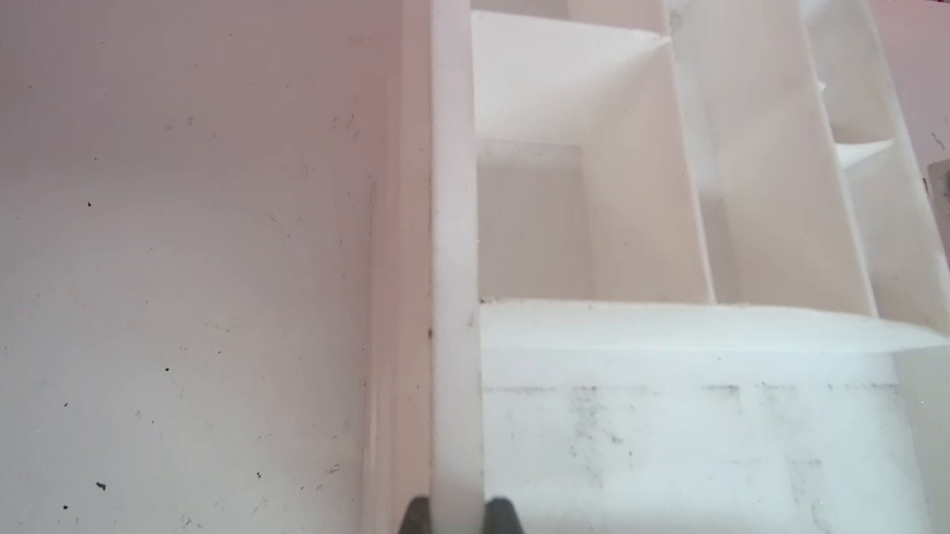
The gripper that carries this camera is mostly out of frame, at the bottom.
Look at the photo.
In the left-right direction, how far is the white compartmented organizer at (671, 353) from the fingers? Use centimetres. My estimate is 6 cm to the right.
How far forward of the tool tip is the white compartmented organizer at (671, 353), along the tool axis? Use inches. About 3 in, forward only.
